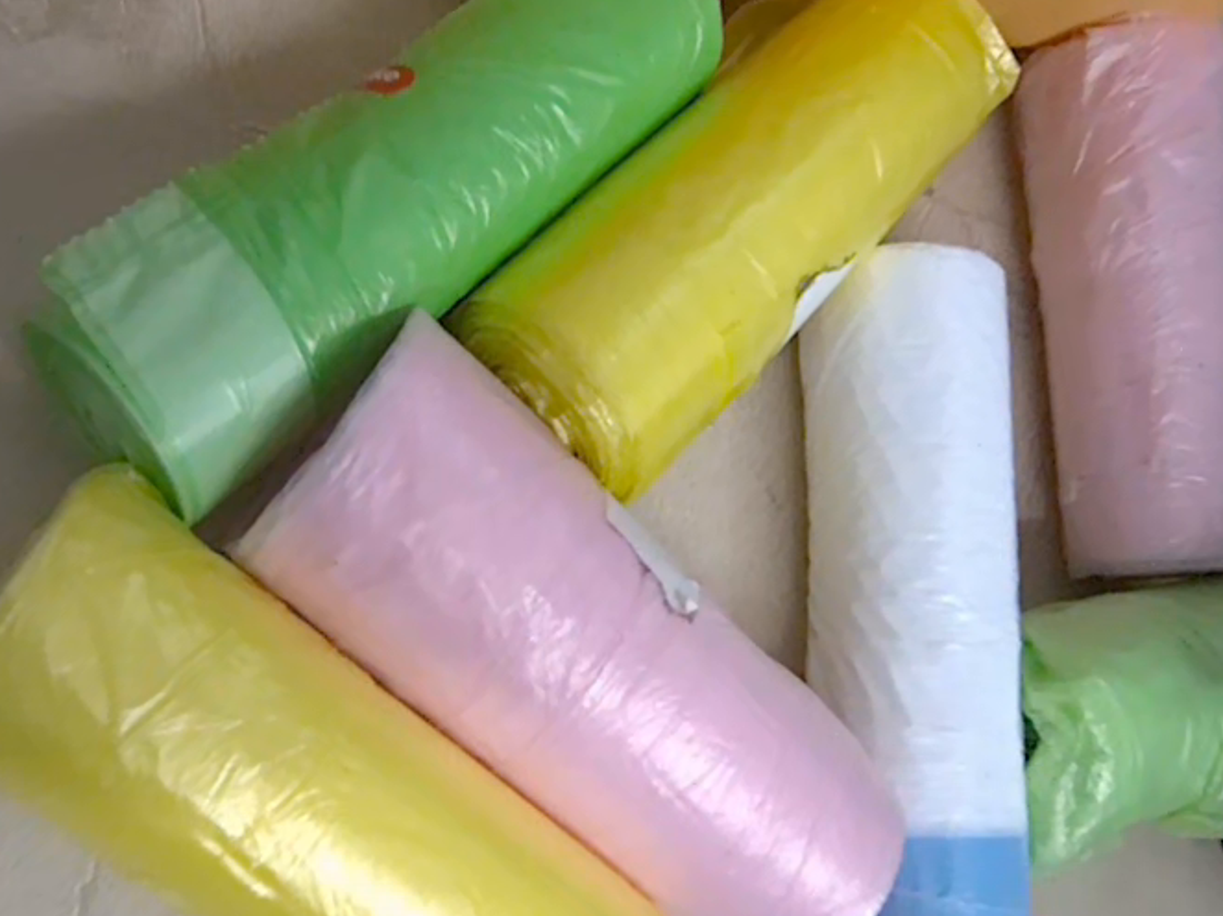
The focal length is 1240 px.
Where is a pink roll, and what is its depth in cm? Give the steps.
Location: (444, 549)
Endpoints: (329, 437), (881, 900)
Apparent size = √((881 - 329)² + (900 - 437)²) = 720 px
Physical size ≈ 12.6 cm
Depth = focal length · physical size / apparent size = 1240 · 12.6 / 720 = 21.7 cm
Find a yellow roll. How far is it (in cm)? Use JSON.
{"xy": [135, 695], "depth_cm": 17.8}
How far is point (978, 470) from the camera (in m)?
0.267
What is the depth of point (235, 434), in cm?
19.8
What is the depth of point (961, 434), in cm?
26.7
